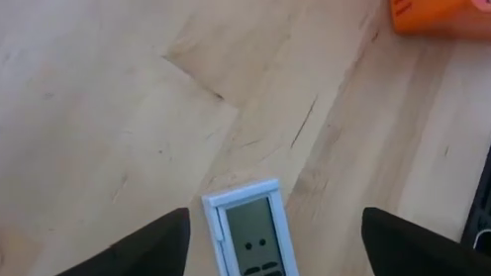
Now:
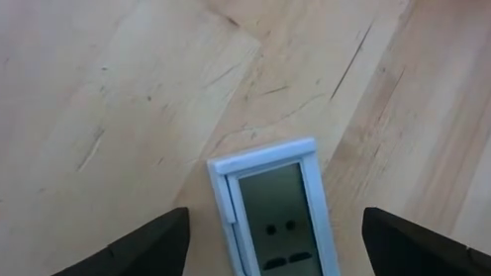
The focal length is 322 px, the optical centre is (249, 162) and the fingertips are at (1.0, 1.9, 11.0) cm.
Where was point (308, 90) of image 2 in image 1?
[274, 142]
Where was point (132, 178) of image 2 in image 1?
[148, 209]
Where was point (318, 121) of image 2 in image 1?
[281, 164]
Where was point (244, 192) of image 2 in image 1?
[229, 219]
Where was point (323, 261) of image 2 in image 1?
[286, 269]
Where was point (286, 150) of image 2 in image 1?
[258, 188]
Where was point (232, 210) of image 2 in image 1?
[221, 232]
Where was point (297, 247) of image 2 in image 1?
[267, 258]
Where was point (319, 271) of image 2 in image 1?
out of view
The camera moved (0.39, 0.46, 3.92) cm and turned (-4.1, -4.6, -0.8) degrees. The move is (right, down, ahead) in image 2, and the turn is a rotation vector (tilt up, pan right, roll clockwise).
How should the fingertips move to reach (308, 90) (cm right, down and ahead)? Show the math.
In image 1: (274, 142)
Lens distortion: small
Corrected for the turn = (274, 142) rotated by (4.1, 4.6, 0.8) degrees = (301, 119)
Disparity in y = 119 - 90 = 29 px
Pixels from centre = 119 - 162 = -43 px
Depth = (focal length * move down - pixels from centre * move ahead) / disparity = (322 * 0.46 - (-43) * 3.92) / 29 = (148.12 - (-168.56)) / 29 = 316.68 / 29 = 10.9 cm
Right of the camera = (x - centre x) * depth / focal length = (308 - 249) * 10.9 / 322 = 2.0 cm
Down from the camera = (y - centre y) * depth / focal length = (90 - 162) * 10.9 / 322 = -2.4 cm
Offset = (right, down, depth) - fingertips = (2.0, -2.4, 10.9) - (1.0, 1.9, 11.0) = (1.0, -4.3, -0.1) cm
Between the fingers? no
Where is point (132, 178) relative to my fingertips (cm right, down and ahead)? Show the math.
In image 1: (148, 209)
Lens distortion: small
Corrected for the turn = (148, 209) rotated by (4.1, 4.6, 0.8) degrees = (176, 184)
Disparity in x = 176 - 132 = 44 px
Pixels from centre = 176 - 249 = -73 px
Depth = (focal length * move right - pixels from centre * move ahead) / disparity = (322 * 0.39 - (-73) * 3.92) / 44 = (125.58 - (-286.16)) / 44 = 411.74 / 44 = 9.4 cm
Right of the camera = (x - centre x) * depth / focal length = (132 - 249) * 9.4 / 322 = -3.4 cm
Down from the camera = (y - centre y) * depth / focal length = (178 - 162) * 9.4 / 322 = 0.5 cm
Offset = (right, down, depth) - fingertips = (-3.4, 0.5, 9.4) - (1.0, 1.9, 11.0) = (-4.4, -1.4, -1.6) cm
Between the fingers? no
